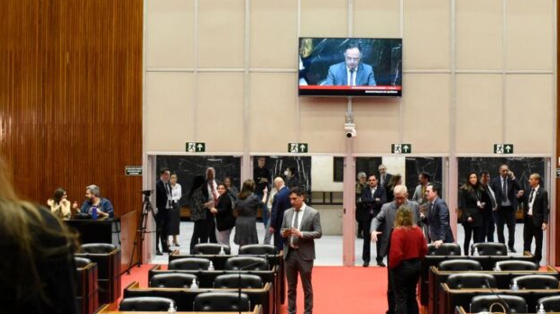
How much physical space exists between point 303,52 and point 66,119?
4654mm

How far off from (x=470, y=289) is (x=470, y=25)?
24.0 ft

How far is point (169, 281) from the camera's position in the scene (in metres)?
9.92

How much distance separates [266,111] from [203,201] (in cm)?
212

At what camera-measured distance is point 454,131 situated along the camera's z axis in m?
15.1

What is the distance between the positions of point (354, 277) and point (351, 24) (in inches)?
186

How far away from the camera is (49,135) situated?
15.7 m

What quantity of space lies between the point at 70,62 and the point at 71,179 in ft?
7.27

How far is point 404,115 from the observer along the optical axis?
598 inches

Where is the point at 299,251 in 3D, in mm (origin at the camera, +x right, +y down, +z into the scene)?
(280, 1258, 10924)

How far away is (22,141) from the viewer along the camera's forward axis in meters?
15.8

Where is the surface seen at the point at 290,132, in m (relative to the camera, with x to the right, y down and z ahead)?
(0.22, -0.47, 15.37)

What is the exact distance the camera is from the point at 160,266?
38.4 ft

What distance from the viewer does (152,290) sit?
915cm

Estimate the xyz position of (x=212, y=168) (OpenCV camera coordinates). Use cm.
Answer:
(-129, 22, 1597)

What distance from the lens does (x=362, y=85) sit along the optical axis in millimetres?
15083

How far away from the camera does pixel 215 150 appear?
50.7ft

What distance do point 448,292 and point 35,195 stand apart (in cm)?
935
